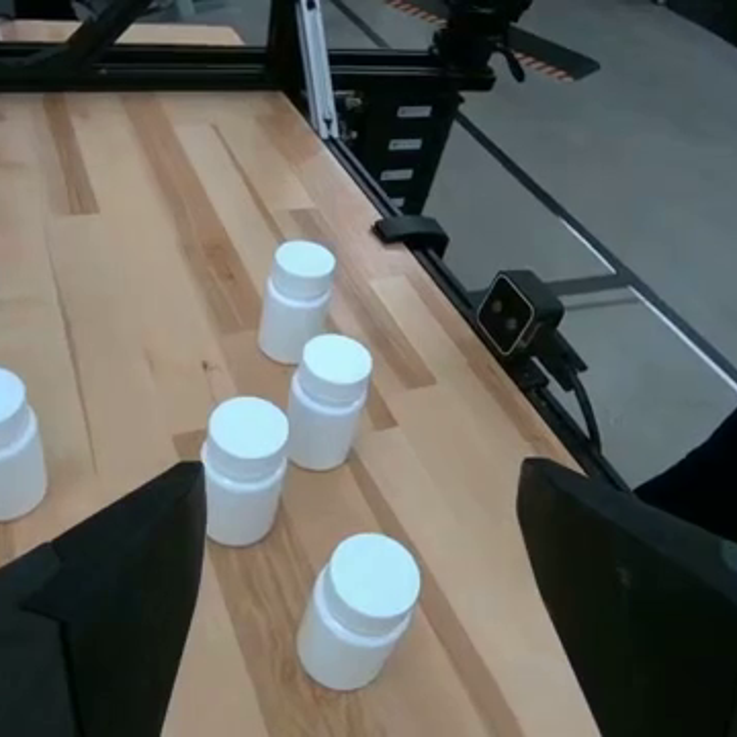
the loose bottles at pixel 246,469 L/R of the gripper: left
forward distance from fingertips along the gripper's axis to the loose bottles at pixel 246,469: 16.1 centimetres
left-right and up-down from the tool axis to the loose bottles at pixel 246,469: left by 3.8 centimetres and down by 8.2 centimetres
